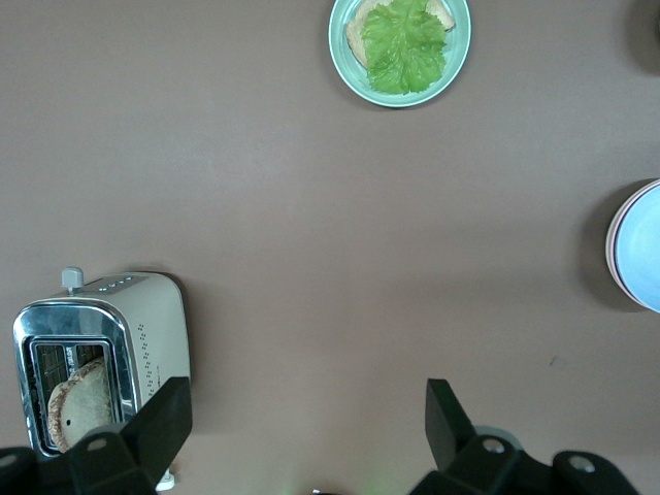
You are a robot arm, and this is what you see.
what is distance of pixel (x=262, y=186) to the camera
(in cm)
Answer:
~62.3cm
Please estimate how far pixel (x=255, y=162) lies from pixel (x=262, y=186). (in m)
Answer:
~0.038m
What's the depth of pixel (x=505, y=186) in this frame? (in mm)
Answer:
~608mm
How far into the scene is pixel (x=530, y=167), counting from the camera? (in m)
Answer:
~0.602m
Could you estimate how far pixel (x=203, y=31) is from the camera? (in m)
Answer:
~0.592m
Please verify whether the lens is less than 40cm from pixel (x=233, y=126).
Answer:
no
